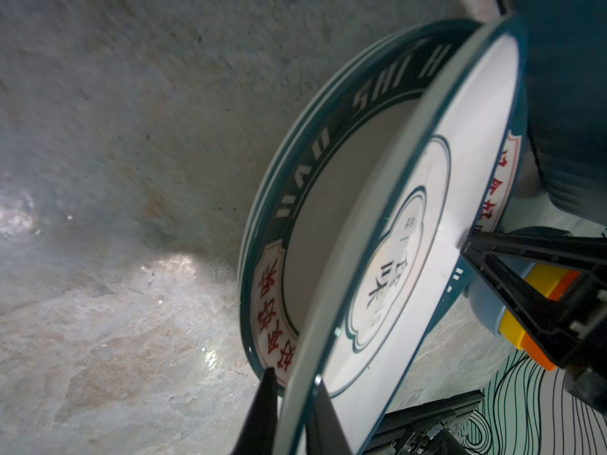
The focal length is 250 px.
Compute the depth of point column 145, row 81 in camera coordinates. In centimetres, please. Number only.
8.0
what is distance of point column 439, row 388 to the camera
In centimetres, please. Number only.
42.7
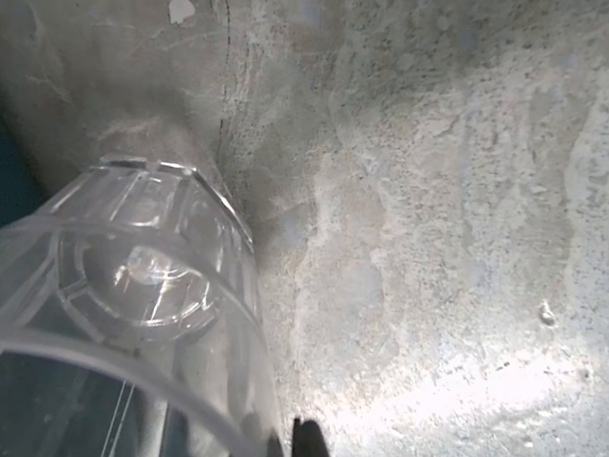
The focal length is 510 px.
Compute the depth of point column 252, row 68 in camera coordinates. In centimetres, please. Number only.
13.8
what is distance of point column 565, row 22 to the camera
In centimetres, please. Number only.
11.1
